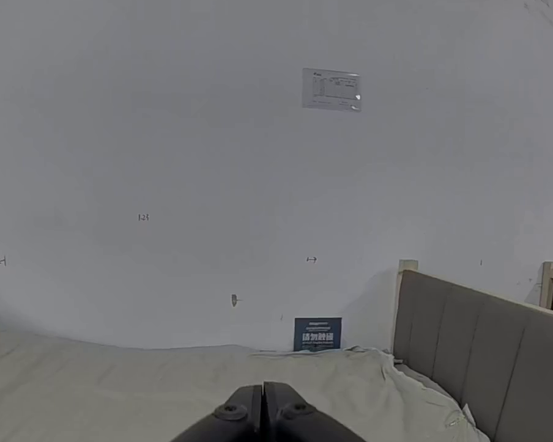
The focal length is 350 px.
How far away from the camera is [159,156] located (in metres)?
1.20

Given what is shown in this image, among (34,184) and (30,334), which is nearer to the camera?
(30,334)

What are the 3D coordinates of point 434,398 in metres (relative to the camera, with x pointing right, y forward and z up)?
(0.387, 0.717, -0.426)

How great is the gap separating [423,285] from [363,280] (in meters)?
0.29

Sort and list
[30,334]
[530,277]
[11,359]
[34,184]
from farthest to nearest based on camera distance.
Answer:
1. [530,277]
2. [34,184]
3. [30,334]
4. [11,359]

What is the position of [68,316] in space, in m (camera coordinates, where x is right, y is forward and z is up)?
(-0.808, 1.157, -0.366)

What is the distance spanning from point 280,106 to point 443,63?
760 millimetres

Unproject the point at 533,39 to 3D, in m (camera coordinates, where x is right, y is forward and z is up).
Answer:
(1.370, 1.363, 0.984)

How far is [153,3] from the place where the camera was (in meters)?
1.19

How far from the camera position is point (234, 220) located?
122.2 cm

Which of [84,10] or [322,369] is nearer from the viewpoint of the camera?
[322,369]

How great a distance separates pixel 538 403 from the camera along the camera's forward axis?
1.436 feet

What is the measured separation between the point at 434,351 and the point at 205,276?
794 millimetres

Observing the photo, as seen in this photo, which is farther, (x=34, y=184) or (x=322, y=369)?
(x=34, y=184)

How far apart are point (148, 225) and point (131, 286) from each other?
23.5 centimetres

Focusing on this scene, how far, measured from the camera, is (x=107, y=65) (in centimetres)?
117.5

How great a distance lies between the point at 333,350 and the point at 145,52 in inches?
52.34

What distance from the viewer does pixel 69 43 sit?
1157 millimetres

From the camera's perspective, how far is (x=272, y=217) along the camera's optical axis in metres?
1.24

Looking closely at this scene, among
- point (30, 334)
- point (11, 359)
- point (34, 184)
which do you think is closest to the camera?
point (11, 359)

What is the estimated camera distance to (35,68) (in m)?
1.14

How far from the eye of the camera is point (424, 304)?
96.1 cm

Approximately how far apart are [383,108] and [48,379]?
1.45 metres
